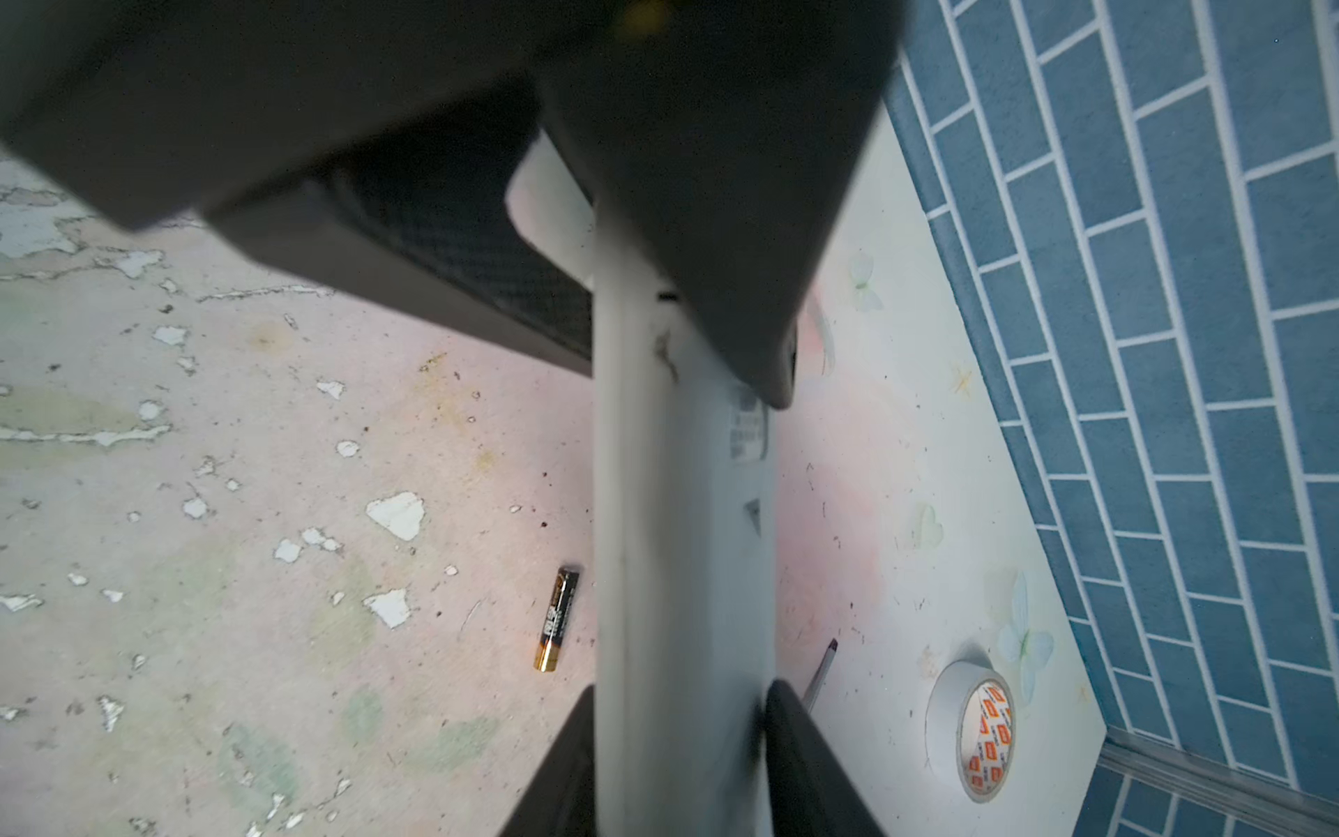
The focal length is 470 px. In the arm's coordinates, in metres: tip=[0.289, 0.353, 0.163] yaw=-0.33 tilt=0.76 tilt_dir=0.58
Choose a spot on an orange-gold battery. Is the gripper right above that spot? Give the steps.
Orange-gold battery: at (565, 585)
Going straight down, the gripper lands at: (514, 585)
Offset right in the picture ~ 0.022 m
Offset up in the picture ~ -0.001 m
Picture right, in the arm's axes = (cos(yaw), sin(yaw)) = (cos(-0.33), sin(-0.33)) = (0.946, -0.324)
Picture up, in the arm's axes = (-sin(yaw), cos(yaw)) = (0.324, 0.946)
Move = offset right * picture right + offset up * picture up = 0.022 * (0.946, -0.324) + (-0.001) * (0.324, 0.946) = (0.020, -0.008) m
Goal = tip + move = (0.289, 0.353) + (0.020, -0.008) = (0.309, 0.345) m
Distance to move = sqrt(0.020**2 + (-0.008)**2) = 0.022 m
Lined up (within 0.02 m)? 0.022 >= 0.02, so no
